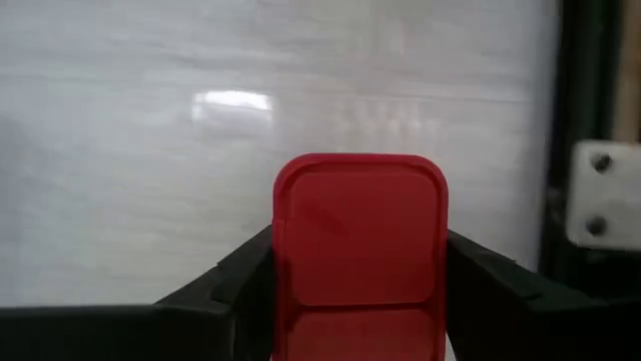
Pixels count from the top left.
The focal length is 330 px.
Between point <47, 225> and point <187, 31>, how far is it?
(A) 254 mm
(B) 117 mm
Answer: (B)
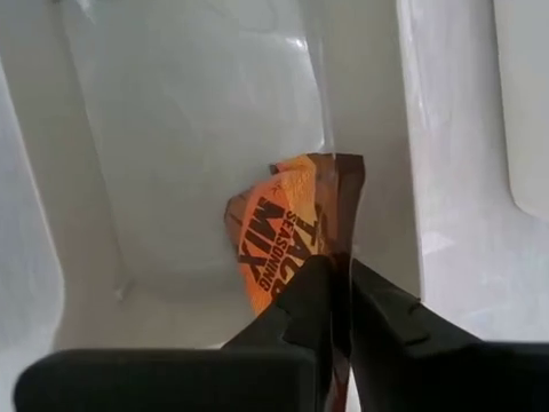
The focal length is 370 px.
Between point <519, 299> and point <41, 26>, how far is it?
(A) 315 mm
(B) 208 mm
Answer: (A)
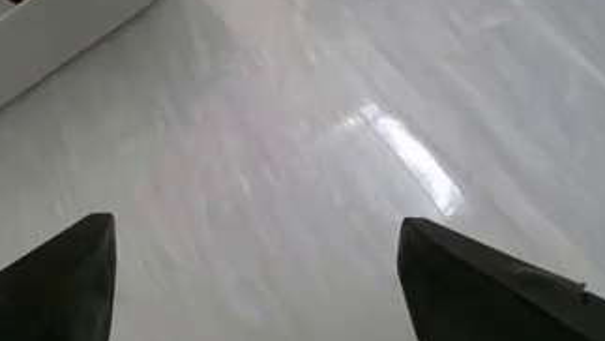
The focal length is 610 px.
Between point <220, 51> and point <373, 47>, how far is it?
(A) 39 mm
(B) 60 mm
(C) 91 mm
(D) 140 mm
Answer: (B)
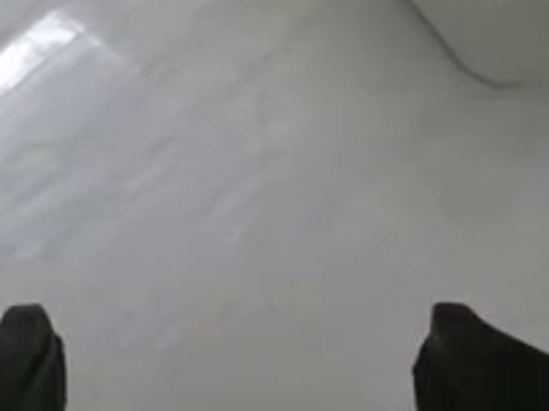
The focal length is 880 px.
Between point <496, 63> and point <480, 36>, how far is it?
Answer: 13 mm.
